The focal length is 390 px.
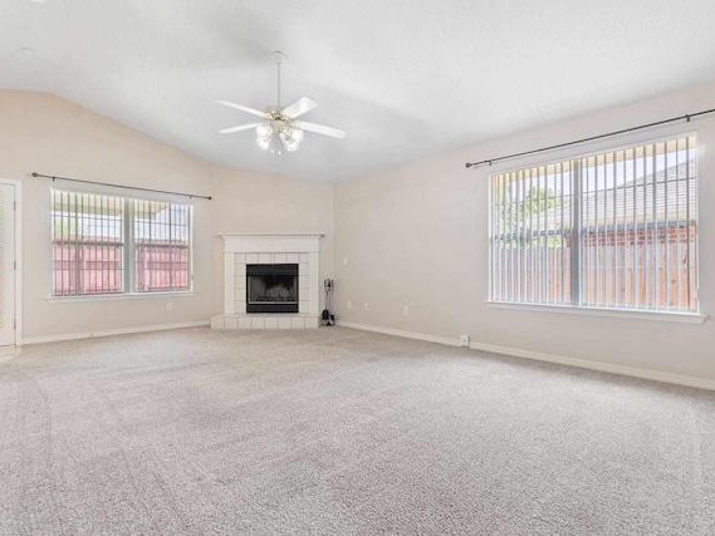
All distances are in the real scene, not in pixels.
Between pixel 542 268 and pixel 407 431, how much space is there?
273cm

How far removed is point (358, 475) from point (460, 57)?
3050mm

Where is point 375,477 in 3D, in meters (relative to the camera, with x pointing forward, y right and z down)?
(1.83, 0.09, 0.99)

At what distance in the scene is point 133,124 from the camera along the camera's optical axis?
572cm

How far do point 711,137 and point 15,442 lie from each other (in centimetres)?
530

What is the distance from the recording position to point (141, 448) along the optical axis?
7.07 ft

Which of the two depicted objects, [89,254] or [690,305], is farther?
[89,254]

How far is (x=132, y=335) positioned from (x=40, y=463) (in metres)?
4.03

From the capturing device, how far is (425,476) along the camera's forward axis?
6.00 feet

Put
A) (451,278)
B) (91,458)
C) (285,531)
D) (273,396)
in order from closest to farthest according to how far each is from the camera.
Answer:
(285,531) < (91,458) < (273,396) < (451,278)

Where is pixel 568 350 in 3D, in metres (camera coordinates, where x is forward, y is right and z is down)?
(3.91, 2.17, 0.85)

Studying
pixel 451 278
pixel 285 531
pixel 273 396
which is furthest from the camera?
pixel 451 278

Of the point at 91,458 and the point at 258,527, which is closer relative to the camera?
the point at 258,527

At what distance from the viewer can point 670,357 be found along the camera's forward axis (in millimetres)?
3262

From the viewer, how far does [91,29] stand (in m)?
3.59

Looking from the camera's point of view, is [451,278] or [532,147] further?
[451,278]

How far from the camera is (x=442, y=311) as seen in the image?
16.8 ft

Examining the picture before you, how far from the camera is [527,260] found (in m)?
4.33

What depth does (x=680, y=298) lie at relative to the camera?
327cm

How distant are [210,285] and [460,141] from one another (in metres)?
4.67

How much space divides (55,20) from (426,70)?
10.8 feet

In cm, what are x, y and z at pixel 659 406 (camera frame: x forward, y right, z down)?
(270, 216, 99)

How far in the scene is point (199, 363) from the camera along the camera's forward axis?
406cm
